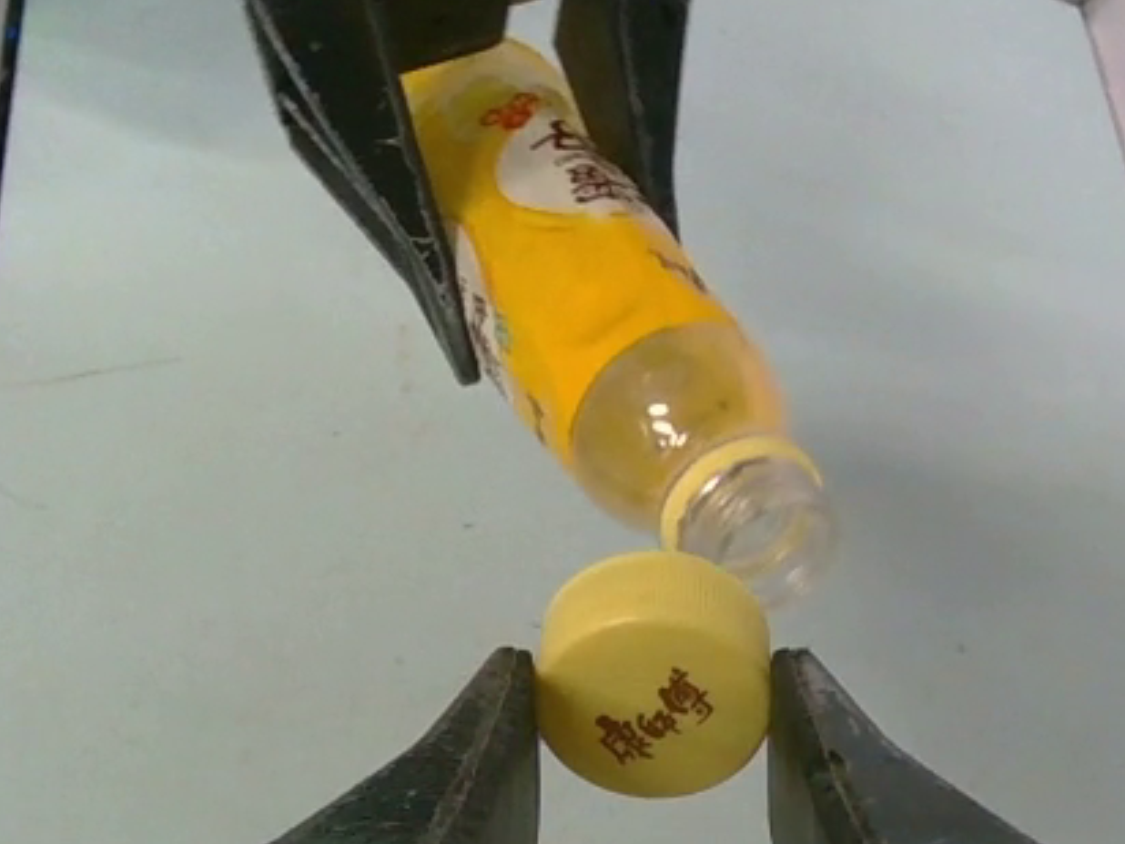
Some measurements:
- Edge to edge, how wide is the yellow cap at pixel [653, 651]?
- 2.6 cm.
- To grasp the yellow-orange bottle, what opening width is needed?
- 4.6 cm.
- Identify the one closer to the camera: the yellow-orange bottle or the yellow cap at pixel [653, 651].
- The yellow cap.
